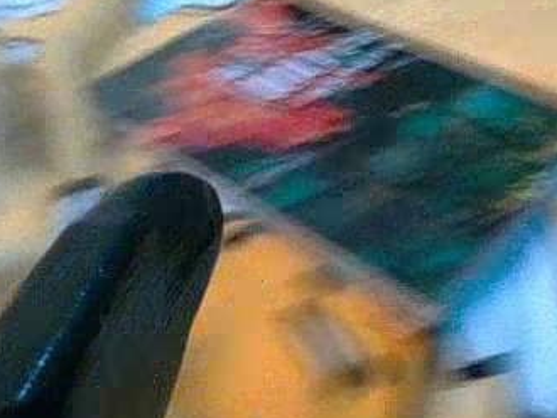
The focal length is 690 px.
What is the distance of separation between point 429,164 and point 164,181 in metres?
0.21

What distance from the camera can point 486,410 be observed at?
0.767ft

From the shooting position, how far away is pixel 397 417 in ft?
0.73

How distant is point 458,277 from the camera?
0.810 ft

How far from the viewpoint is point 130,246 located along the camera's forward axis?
8.0 cm

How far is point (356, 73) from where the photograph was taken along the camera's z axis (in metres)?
0.35

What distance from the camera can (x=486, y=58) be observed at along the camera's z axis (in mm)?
361

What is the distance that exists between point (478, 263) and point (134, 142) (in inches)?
6.21

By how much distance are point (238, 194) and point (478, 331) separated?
106 mm

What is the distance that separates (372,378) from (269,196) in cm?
8.4

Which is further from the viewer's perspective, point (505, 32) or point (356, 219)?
point (505, 32)

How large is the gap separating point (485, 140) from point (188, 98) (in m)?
0.14

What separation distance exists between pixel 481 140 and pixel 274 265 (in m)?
0.12

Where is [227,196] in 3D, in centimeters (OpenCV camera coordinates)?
(-1.9, -0.5, 27.6)

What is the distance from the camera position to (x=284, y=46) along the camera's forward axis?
374mm

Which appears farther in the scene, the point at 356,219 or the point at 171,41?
the point at 171,41

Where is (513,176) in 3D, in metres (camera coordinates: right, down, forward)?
(0.101, -0.014, 0.283)

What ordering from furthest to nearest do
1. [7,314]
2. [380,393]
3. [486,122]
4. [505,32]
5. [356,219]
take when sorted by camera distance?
[505,32] > [486,122] > [356,219] > [380,393] > [7,314]

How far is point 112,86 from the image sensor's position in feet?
1.18

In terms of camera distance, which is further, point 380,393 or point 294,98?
point 294,98

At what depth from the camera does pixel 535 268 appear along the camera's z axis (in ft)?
0.86

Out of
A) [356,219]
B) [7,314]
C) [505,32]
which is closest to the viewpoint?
[7,314]

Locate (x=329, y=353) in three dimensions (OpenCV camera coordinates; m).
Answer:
(0.018, 0.047, 0.228)
